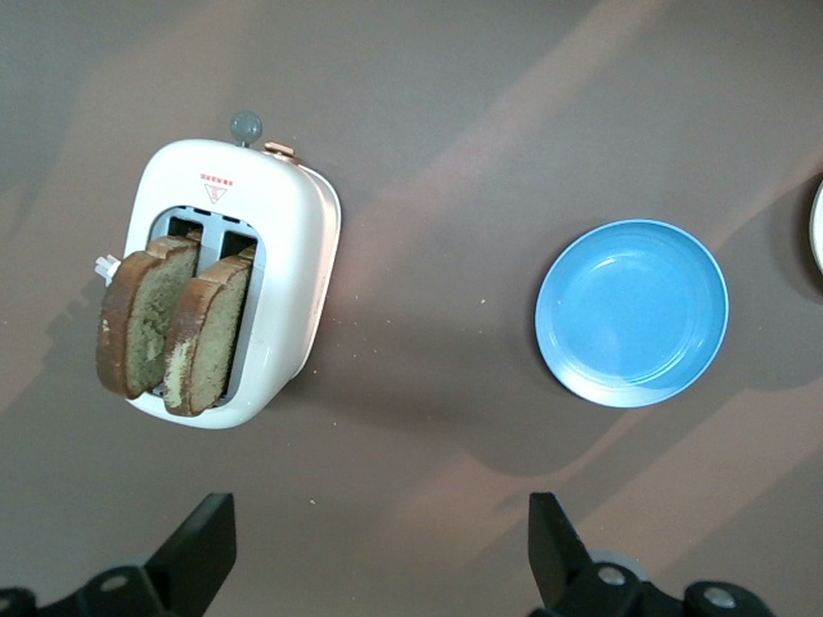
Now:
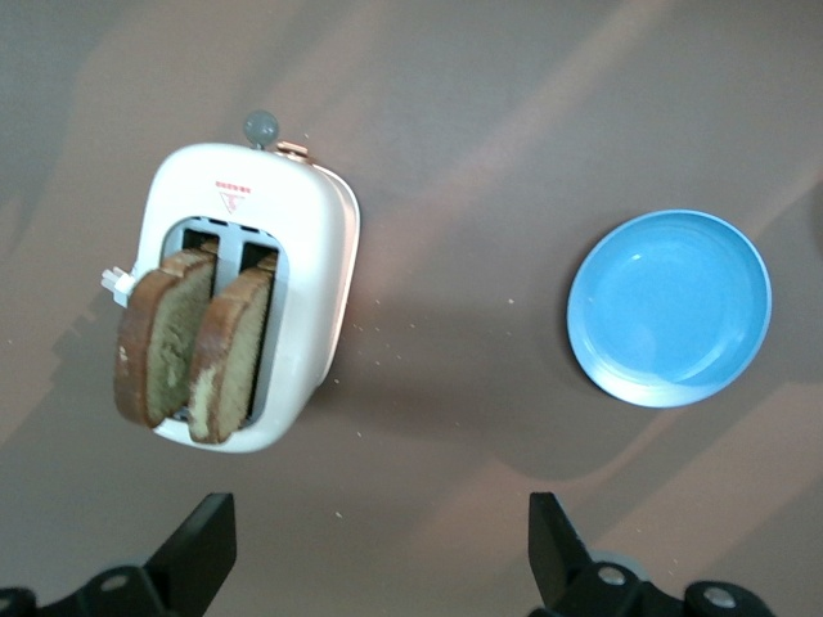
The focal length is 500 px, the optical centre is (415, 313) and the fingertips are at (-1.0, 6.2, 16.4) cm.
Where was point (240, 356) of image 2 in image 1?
[215, 335]
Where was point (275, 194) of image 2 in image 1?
[257, 188]
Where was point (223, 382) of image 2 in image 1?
[196, 355]
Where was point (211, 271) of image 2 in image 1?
[194, 257]
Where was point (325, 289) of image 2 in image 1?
[301, 279]
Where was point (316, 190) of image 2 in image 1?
[294, 185]
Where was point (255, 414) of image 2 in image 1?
[229, 393]
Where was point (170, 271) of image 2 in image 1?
[154, 254]
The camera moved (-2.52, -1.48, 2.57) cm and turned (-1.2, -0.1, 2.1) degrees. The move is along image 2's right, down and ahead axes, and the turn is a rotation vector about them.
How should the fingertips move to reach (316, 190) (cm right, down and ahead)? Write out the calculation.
In image 1: (294, 185)
Lens distortion: small
Without the rotation = (294, 185) rotated by (1.2, 0.1, -2.1) degrees = (289, 178)
Parallax in x = 289 - 316 = -27 px
Pixels from centre = 289 - 415 = -126 px
Depth = (focal length · move right - pixels from centre · move ahead) / parallax = (500 · (-2.52) - (-126) · 2.57) / (-27) = (-1260 - (-323.82)) / (-27) = -936.18 / (-27) = 34.7 cm
Right of the camera = (x - centre x) · depth / focal length = (316 - 415) · 34.7 / 500 = -6.9 cm
Down from the camera = (y - centre y) · depth / focal length = (190 - 313) · 34.7 / 500 = -8.5 cm
From the fingertips = (right, down, depth) - fingertips = (-6.9, -8.5, 34.7) - (-1.0, 6.2, 16.4) = (-5.9, -14.7, 18.3) cm
Would closing now pinch that exact spot? no
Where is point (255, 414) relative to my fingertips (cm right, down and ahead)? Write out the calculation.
In image 1: (229, 393)
Lens distortion: small
Without the rotation = (229, 393) rotated by (1.2, 0.1, -2.1) degrees = (233, 389)
Parallax in y = 389 - 414 = -25 px
Pixels from centre = 389 - 313 = 76 px
Depth = (focal length · move down - pixels from centre · move ahead) / parallax = (500 · (-1.48) - 76 · 2.57) / (-25) = (-740 - 195.32) / (-25) = -935.32 / (-25) = 37.4 cm
Right of the camera = (x - centre x) · depth / focal length = (255 - 415) · 37.4 / 500 = -12.0 cm
Down from the camera = (y - centre y) · depth / focal length = (414 - 313) · 37.4 / 500 = 7.6 cm
From the fingertips = (right, down, depth) - fingertips = (-12.0, 7.6, 37.4) - (-1.0, 6.2, 16.4) = (-11.0, 1.4, 21.0) cm
Would closing now pinch that exact spot? no
